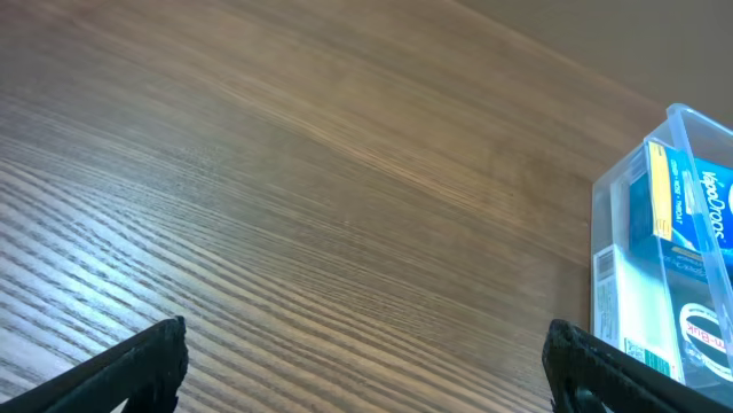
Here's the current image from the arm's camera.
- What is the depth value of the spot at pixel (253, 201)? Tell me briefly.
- Seen from the camera, the spot at pixel (253, 201) lies at a depth of 24.7 cm.
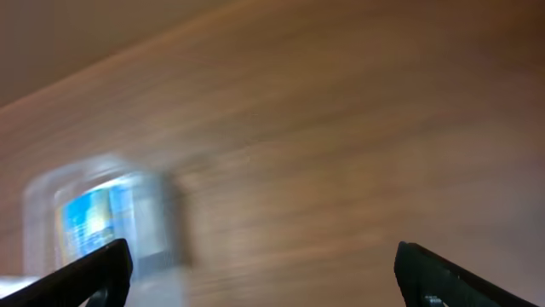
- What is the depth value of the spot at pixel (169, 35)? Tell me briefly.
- Seen from the camera, the spot at pixel (169, 35) lies at a depth of 44.9 cm.
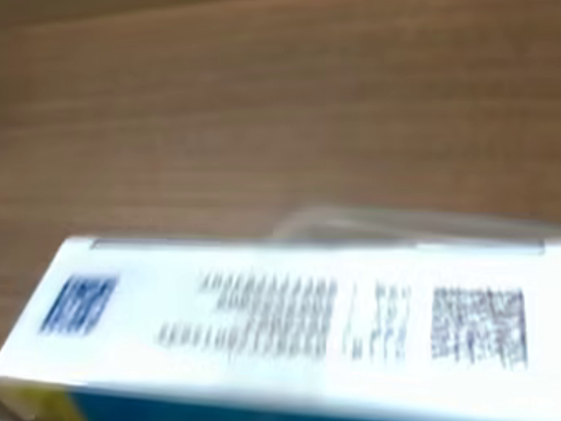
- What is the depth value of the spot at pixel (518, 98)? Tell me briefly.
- Seen from the camera, the spot at pixel (518, 98) lies at a depth of 27.2 cm.
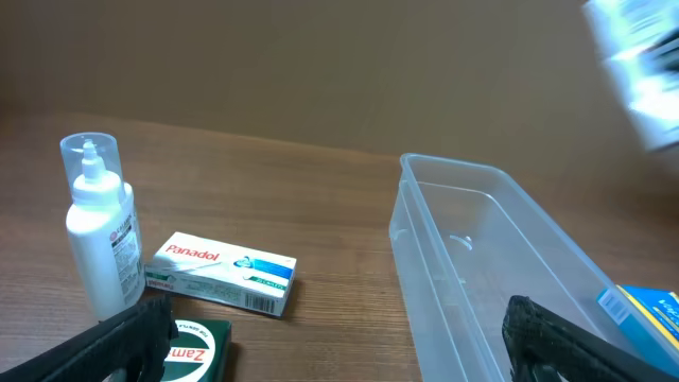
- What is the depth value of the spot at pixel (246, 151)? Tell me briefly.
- Seen from the camera, the spot at pixel (246, 151) lies at a depth of 55.1 cm.
